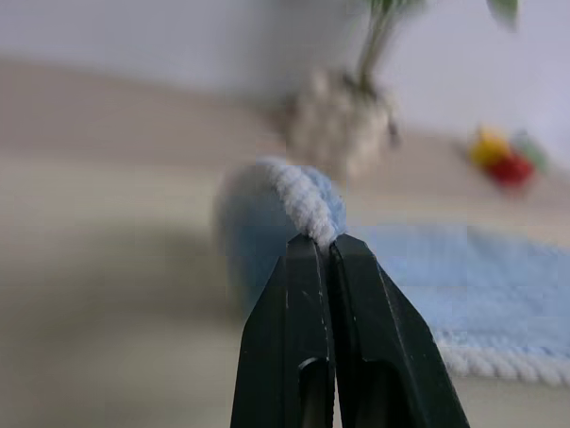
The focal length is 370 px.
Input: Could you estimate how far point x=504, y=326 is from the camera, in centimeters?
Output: 26.6 centimeters.
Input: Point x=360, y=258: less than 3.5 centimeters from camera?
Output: No.
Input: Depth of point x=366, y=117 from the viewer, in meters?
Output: 0.386 meters.
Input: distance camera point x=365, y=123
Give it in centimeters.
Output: 38.8 centimeters.
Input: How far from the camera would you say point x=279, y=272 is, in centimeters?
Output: 7.5 centimeters.
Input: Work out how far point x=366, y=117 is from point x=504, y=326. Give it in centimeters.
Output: 23.1 centimeters.
